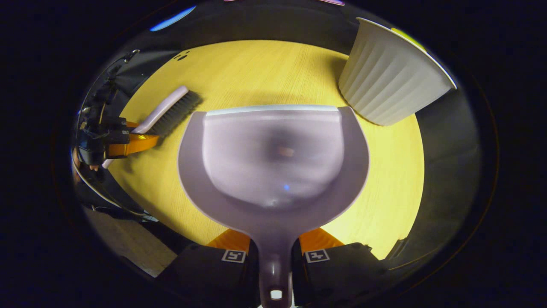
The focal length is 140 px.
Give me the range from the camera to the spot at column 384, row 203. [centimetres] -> around 17.3 centimetres
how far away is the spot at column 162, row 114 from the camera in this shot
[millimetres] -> around 144 millimetres
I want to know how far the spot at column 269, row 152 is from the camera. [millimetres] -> around 163 millimetres
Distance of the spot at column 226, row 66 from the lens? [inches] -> around 9.5 inches
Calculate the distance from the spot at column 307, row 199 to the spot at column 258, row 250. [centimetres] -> around 8.7 centimetres
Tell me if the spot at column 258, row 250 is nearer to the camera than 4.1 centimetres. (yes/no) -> no
